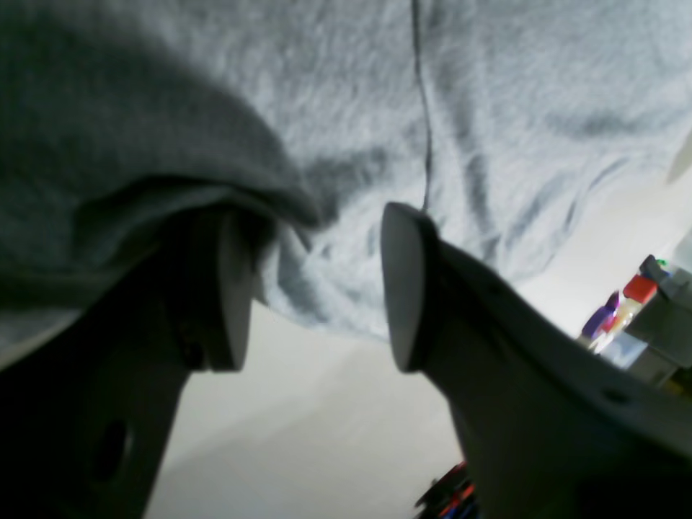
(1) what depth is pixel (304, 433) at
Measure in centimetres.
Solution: 20.0 cm
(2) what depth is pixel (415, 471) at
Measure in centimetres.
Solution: 42.5 cm
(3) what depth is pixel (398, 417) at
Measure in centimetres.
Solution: 27.6 cm
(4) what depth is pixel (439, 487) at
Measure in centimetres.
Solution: 56.4 cm
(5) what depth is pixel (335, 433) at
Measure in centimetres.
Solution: 22.5 cm
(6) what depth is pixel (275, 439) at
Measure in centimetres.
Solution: 18.4 cm
